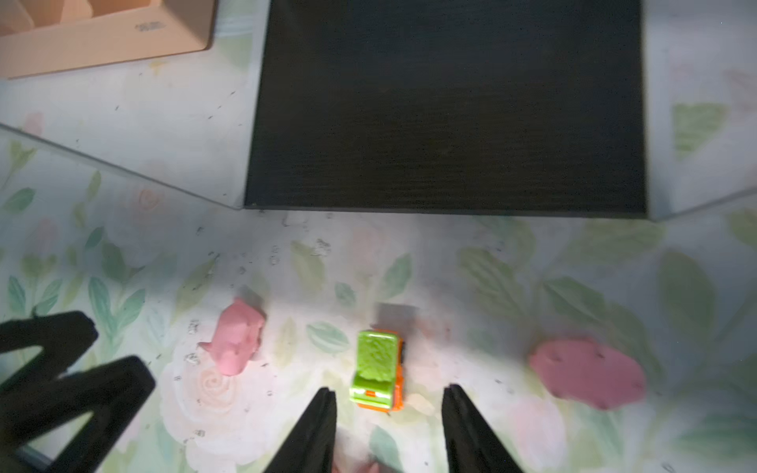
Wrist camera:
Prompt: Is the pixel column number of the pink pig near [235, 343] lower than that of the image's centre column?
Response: yes

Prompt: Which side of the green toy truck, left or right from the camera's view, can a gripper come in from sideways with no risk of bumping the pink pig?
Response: right

